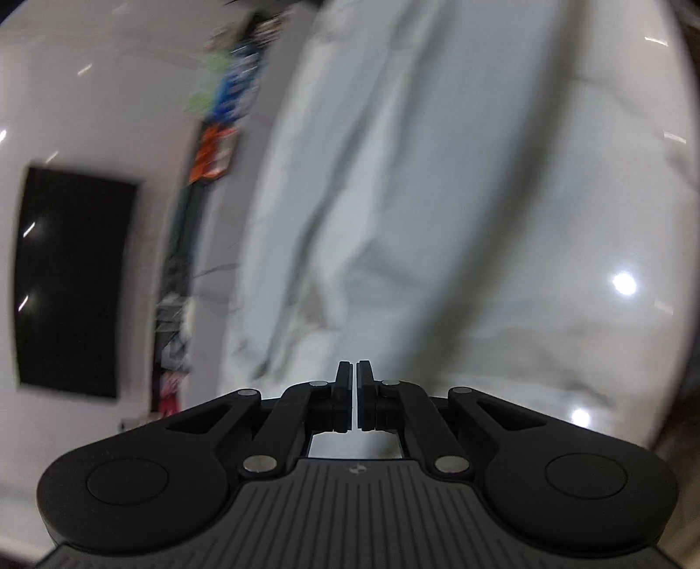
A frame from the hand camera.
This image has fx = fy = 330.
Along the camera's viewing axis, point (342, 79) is 0.3 m out.
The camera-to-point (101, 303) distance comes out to 1.2 m.
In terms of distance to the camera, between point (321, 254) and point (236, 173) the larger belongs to point (236, 173).
